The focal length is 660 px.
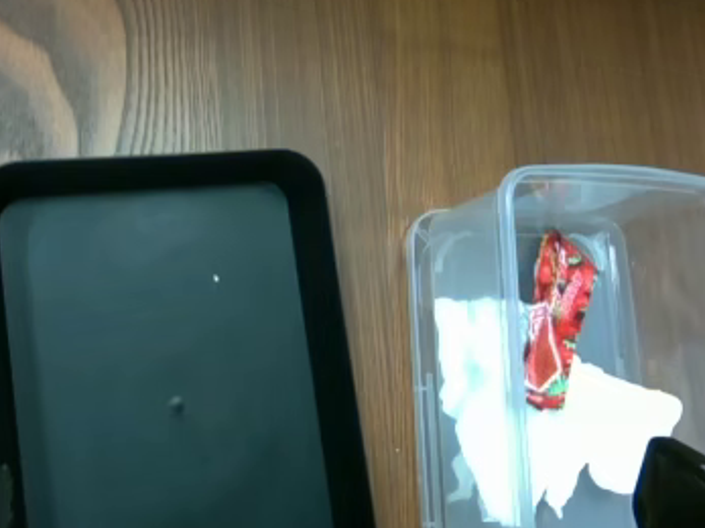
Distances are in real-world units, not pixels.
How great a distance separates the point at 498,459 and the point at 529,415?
61 mm

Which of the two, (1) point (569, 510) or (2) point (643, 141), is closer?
(1) point (569, 510)

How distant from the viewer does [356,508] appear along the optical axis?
0.398 m

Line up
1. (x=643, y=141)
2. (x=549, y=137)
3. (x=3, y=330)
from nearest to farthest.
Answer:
(x=3, y=330) → (x=549, y=137) → (x=643, y=141)

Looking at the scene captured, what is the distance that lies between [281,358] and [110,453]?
0.357 feet

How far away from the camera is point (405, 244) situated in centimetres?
44.5

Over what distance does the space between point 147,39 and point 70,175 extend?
9.8cm

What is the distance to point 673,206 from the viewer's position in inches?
18.39

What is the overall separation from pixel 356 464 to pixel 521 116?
28.0cm

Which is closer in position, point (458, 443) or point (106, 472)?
point (106, 472)

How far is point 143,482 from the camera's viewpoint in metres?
0.359

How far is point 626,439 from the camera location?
46.5 cm

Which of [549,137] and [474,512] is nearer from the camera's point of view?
[474,512]

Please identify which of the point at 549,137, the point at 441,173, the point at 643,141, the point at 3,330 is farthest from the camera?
the point at 643,141

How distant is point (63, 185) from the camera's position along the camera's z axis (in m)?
0.358

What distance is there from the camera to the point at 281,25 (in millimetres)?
425

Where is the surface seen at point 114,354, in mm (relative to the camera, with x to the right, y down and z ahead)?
(-131, 50, 360)

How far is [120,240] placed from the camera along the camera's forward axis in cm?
36.9

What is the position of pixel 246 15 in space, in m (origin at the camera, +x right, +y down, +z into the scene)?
(-0.068, -0.161, 0.417)

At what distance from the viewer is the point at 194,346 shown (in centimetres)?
37.9

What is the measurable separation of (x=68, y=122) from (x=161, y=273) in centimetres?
10.0

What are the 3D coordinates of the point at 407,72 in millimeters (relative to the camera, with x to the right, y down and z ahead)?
(38, -135, 462)

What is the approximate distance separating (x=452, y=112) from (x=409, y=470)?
0.247m
